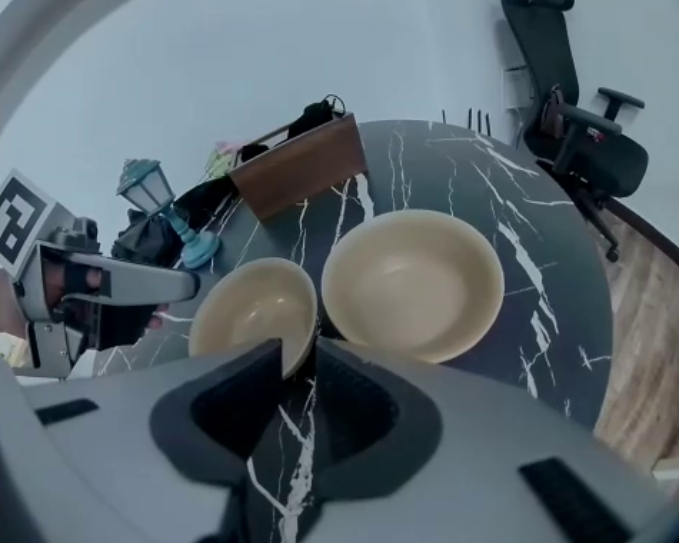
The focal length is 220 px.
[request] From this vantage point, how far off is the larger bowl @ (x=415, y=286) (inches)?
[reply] 7.1
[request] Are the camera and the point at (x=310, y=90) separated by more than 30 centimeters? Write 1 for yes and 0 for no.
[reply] 1
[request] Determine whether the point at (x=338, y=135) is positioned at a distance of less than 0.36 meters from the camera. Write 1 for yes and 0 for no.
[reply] 1
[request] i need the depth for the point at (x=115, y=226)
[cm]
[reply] 46.7
